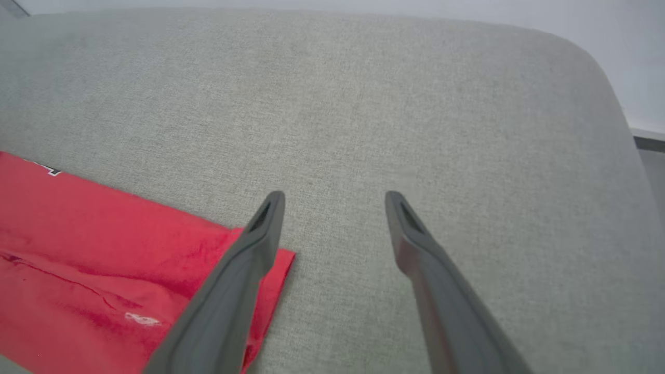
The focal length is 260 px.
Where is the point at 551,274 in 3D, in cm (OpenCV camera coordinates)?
(15.2, 6.2, 16.9)

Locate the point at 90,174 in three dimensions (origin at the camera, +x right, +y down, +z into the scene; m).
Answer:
(-0.222, -0.008, 0.228)

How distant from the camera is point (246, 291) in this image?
6.8 cm

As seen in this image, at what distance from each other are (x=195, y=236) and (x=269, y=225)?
133 mm

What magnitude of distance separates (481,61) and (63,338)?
42.8 centimetres

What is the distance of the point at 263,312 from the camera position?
0.541 ft

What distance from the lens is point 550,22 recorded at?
403 millimetres

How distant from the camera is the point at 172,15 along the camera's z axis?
0.371 meters

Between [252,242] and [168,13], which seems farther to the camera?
[168,13]

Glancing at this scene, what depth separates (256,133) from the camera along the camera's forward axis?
0.759 feet

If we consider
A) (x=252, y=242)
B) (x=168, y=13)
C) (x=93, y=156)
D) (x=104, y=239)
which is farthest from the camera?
(x=168, y=13)

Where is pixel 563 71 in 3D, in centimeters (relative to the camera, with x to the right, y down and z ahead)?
(24.8, -12.0, 26.0)

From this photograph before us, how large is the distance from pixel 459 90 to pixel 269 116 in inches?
7.26

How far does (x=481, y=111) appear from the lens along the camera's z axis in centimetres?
23.1

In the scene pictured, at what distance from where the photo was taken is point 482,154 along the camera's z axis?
0.211 metres

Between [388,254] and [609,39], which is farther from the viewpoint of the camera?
[609,39]

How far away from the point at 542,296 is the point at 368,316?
0.117m

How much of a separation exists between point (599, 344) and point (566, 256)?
0.183ft

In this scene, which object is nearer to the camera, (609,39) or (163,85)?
(163,85)

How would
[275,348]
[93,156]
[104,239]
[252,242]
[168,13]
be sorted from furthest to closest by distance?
[168,13] → [93,156] → [104,239] → [275,348] → [252,242]

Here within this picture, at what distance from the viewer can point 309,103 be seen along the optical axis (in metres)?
0.245

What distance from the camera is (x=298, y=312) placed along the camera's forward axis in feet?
0.556

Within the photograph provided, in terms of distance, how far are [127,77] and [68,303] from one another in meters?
0.247
